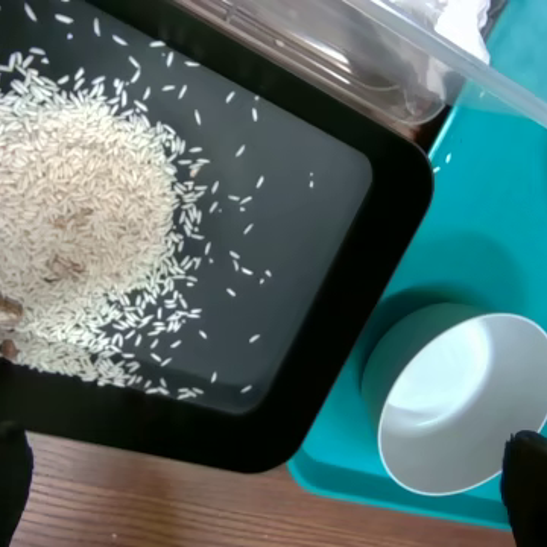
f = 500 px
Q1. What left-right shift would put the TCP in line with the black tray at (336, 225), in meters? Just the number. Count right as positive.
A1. 0.038

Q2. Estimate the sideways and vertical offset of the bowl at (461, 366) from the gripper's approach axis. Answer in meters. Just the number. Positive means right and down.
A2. (0.128, 0.127)

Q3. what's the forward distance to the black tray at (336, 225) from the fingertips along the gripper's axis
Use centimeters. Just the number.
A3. 18.6

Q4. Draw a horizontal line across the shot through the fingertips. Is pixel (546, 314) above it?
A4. yes

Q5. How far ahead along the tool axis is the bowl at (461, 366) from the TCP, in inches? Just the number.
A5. 7.8

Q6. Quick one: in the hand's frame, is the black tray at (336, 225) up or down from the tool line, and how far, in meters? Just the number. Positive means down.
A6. 0.024

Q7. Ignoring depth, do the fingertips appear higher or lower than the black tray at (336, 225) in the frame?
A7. lower

